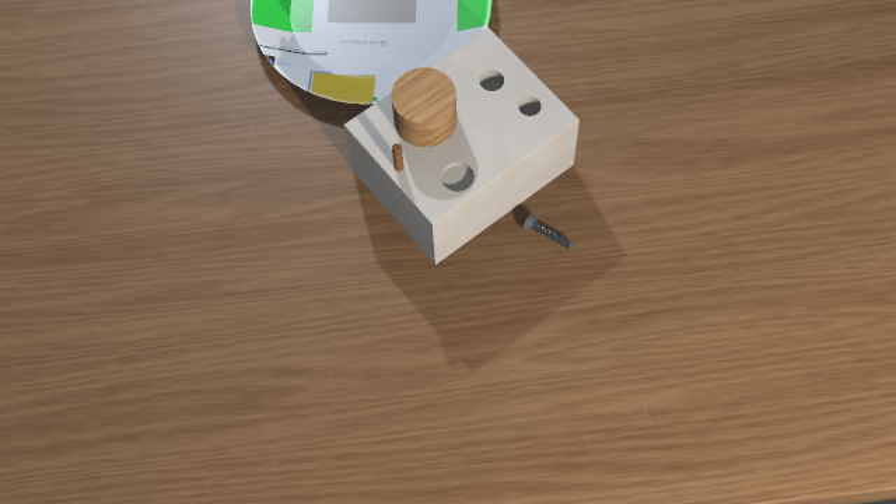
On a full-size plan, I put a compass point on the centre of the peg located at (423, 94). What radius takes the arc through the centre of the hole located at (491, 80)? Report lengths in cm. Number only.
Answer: 5
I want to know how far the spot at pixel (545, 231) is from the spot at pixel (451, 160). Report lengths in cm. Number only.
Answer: 8
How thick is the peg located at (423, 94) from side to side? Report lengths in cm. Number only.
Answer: 4
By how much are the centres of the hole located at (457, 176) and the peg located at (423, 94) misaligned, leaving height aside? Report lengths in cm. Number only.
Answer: 5
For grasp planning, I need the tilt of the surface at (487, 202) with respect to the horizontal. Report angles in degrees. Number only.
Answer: 90
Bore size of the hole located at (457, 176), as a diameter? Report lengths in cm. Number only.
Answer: 2
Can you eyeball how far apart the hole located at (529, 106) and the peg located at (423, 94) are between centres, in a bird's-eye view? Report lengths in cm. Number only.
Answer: 7
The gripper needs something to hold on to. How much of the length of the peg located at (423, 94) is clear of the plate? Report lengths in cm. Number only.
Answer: 3
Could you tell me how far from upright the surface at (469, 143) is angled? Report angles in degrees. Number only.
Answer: 90
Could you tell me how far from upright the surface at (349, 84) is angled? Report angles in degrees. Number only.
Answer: 70
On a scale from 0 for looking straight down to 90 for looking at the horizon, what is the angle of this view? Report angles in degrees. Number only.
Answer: 25
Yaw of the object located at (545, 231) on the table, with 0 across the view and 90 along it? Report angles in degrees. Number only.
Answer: 33
